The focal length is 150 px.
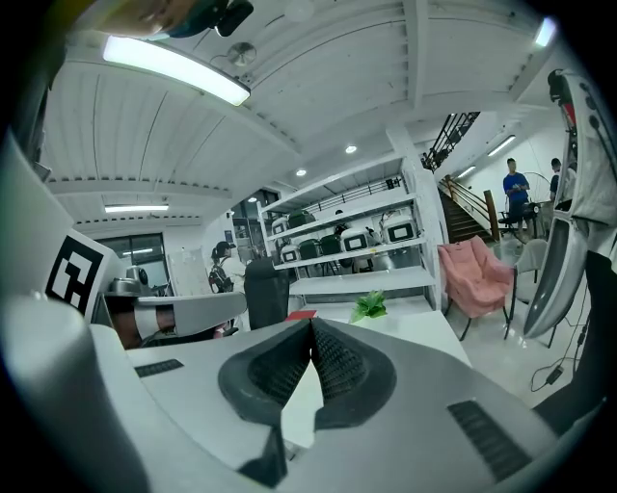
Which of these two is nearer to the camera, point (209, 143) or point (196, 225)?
point (209, 143)

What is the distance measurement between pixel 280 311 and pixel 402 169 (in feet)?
6.938

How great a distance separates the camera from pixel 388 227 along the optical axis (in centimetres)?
132.3

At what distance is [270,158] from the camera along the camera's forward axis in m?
2.316

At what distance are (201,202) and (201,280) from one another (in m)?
2.051

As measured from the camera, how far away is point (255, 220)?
19.799 ft

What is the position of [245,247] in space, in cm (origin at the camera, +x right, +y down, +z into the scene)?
(-251.6, 0.2, 522.9)

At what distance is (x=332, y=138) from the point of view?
194.8cm

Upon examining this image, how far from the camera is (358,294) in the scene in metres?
2.154

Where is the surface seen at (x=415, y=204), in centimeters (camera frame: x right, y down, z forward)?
(126.5, -53.1, 151.6)

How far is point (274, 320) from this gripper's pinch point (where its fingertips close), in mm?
1139

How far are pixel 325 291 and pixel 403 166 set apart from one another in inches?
71.71

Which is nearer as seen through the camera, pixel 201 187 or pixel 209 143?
pixel 209 143

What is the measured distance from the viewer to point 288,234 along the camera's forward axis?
1818 mm

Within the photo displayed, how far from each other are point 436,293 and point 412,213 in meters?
1.018

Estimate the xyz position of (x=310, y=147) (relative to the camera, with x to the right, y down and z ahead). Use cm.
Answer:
(-1.0, -166.3, 212.4)

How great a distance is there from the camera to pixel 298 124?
1.715 m

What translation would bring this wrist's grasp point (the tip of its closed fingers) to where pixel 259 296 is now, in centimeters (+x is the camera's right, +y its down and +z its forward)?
(-43.5, 36.0, 106.0)

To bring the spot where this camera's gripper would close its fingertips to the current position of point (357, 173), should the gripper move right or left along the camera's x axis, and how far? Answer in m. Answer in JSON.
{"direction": "right", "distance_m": 0.506}

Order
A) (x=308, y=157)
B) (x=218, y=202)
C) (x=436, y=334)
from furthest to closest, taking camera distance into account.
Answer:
(x=218, y=202)
(x=308, y=157)
(x=436, y=334)

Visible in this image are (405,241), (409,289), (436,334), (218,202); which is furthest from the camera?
(218,202)

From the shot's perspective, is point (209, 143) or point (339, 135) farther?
point (339, 135)

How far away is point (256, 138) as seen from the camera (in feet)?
5.702

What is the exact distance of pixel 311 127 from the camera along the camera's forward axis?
182.0 cm

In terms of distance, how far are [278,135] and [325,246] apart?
1.684 m

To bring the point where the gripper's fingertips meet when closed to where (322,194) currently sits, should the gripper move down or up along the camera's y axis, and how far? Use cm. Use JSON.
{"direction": "up", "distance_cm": 79.8}

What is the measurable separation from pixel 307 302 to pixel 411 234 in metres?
2.056
